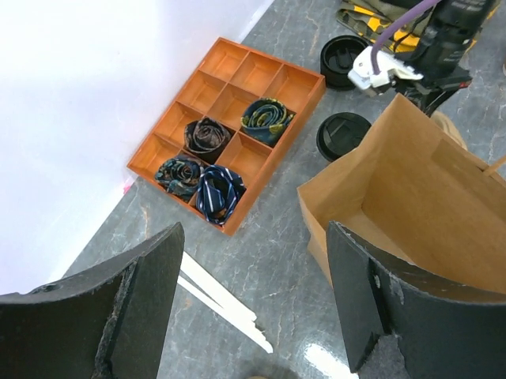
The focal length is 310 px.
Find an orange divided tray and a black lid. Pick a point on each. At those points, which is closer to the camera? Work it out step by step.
Orange divided tray: pixel (236, 75), depth ≈ 64.2 cm
Black lid: pixel (341, 132), depth ≈ 47.5 cm
Compare the depths: 47.5 < 64.2
Closer: black lid
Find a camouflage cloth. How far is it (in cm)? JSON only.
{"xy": [368, 17], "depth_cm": 63.2}
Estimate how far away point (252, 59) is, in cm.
65.9
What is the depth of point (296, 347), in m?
0.497
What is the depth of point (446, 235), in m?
0.339
